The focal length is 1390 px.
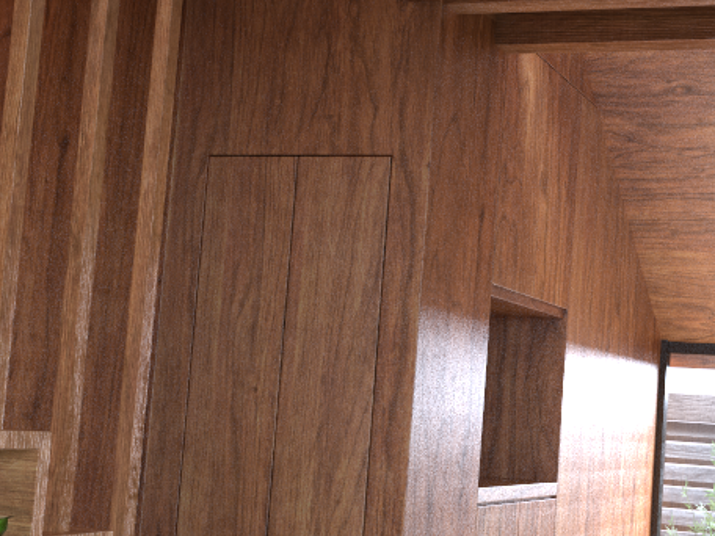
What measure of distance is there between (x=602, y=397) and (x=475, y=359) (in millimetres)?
1520

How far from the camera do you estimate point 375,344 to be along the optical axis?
3.88m

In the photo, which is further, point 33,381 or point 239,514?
point 239,514

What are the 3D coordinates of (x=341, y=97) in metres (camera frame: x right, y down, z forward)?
(-0.04, -0.49, 4.03)

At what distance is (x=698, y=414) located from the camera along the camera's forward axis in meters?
6.46

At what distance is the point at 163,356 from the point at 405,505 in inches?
34.7

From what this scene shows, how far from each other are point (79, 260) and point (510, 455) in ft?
9.57

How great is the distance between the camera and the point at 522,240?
4630 mm

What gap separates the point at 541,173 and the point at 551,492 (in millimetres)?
1167

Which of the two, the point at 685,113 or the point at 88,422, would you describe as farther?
the point at 685,113

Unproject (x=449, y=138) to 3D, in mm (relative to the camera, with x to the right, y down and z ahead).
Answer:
(265, -373, 4005)

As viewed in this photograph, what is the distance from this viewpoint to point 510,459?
203 inches

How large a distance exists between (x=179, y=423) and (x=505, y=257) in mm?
1163

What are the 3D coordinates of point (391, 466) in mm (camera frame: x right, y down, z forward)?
(94, 544, 3817)

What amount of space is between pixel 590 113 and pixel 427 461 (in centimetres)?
195

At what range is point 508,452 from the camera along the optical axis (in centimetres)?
516

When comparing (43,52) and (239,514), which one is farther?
(239,514)

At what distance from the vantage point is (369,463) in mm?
3858

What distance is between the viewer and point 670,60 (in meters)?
5.10

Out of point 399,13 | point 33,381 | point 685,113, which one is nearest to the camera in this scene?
point 33,381

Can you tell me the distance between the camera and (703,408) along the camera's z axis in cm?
645

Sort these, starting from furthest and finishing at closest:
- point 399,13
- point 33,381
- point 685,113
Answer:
point 685,113 > point 399,13 > point 33,381

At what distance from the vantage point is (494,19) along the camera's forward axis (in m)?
4.32
